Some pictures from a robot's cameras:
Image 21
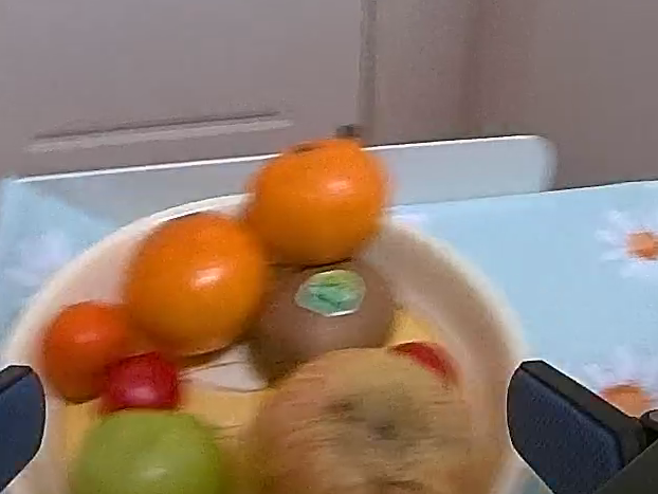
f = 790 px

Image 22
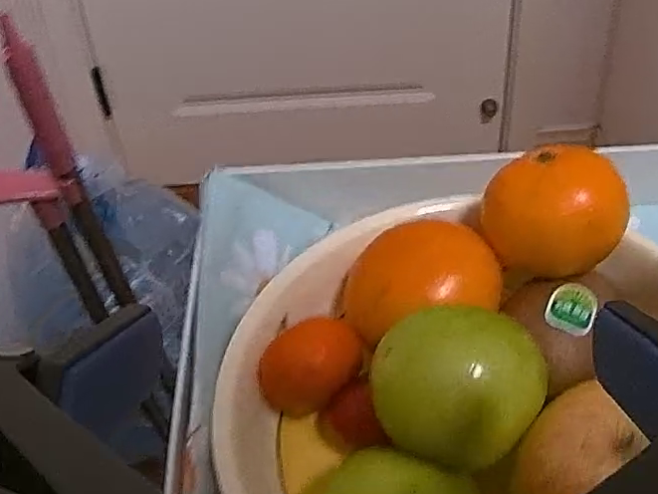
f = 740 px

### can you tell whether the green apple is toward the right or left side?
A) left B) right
B

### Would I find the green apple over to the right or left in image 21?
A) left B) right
A

